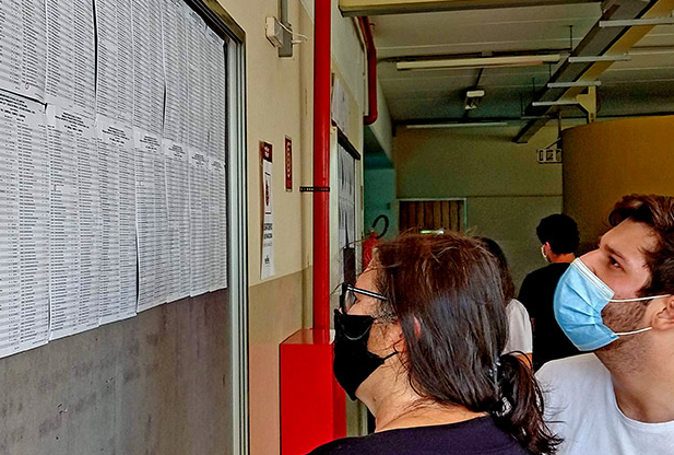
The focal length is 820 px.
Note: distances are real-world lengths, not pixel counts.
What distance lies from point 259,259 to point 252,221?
0.14m

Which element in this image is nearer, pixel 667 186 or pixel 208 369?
pixel 208 369

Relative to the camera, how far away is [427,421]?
43.9 inches

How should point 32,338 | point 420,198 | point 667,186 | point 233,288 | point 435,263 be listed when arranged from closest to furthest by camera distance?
point 32,338, point 435,263, point 233,288, point 667,186, point 420,198

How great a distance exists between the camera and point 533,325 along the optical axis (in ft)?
13.7

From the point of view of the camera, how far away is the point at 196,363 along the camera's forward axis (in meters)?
1.66

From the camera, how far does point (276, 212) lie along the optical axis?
2650 mm

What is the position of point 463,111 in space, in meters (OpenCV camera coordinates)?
(1.62, -1.50, 10.80)

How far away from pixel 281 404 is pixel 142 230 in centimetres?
144

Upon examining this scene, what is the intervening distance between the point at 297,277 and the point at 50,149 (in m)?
2.18

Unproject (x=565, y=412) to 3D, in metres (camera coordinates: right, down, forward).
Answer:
(0.46, 0.37, 1.68)

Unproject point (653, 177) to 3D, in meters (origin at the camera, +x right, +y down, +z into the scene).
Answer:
(2.71, -0.42, 7.32)

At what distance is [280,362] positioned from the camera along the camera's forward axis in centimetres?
264

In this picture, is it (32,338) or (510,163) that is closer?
(32,338)

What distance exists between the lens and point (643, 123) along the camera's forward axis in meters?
7.39

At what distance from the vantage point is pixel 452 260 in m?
1.22

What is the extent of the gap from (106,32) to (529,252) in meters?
11.3

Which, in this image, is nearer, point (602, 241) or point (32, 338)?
point (32, 338)

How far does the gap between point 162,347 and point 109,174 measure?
1.31ft

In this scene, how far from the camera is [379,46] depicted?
22.3 feet

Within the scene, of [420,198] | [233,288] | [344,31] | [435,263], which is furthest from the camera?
[420,198]

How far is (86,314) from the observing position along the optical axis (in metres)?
1.10

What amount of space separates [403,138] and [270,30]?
969 cm
